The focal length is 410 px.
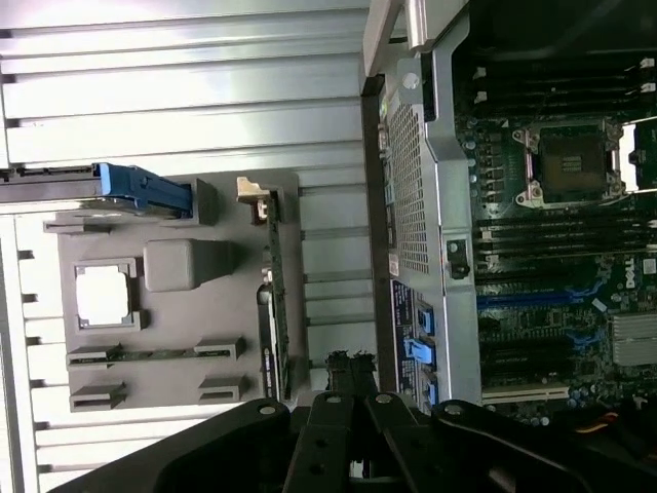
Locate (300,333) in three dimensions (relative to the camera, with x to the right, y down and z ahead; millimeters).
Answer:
(-25, 74, 368)

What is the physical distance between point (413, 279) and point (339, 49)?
228 millimetres

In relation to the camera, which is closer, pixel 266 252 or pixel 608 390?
pixel 266 252

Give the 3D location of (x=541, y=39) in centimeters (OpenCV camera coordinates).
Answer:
(17.1, -17.0, 31.9)

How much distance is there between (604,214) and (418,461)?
14.32 inches

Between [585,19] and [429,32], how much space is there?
171mm

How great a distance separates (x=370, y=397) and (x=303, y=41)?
0.34 meters

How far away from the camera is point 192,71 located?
1.200 ft

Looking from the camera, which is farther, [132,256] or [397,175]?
[132,256]

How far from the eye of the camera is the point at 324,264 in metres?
0.37

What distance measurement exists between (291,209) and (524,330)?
0.768ft

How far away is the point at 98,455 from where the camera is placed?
0.38 m

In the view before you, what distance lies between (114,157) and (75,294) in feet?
0.42

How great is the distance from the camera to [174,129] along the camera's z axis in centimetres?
36.7

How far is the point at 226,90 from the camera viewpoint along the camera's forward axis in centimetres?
36.6

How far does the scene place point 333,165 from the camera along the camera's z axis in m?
0.37

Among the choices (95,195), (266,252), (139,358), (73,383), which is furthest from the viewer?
(73,383)

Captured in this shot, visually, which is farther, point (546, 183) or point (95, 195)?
point (546, 183)

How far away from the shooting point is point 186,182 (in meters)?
0.32

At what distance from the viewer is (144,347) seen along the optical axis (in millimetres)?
364

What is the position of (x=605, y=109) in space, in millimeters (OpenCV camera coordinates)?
(243, -124, 350)

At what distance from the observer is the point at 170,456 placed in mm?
81

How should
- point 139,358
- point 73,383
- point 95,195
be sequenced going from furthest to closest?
point 73,383 > point 139,358 > point 95,195
